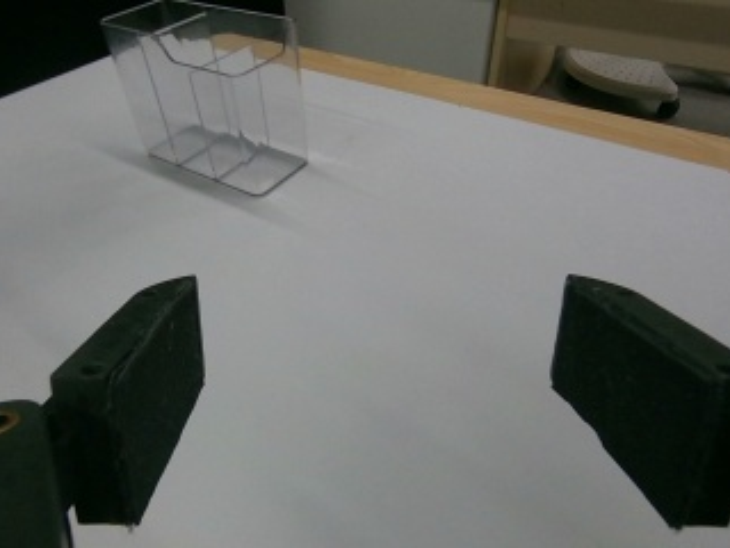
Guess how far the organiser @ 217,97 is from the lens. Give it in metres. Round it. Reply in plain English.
From the lens, the organiser @ 217,97 is about 0.30 metres away.
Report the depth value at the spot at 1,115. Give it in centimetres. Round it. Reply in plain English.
From the lens, the spot at 1,115 is about 45 centimetres away.
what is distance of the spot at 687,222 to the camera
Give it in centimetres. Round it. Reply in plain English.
The estimated depth of the spot at 687,222 from the camera is 31 centimetres.
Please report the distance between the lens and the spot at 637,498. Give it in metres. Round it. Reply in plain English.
The range from the camera to the spot at 637,498 is 0.19 metres.
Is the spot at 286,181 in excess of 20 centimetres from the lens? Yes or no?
yes
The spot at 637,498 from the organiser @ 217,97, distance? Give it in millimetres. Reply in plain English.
A string stretched from the spot at 637,498 to the organiser @ 217,97 would measure 291 millimetres.
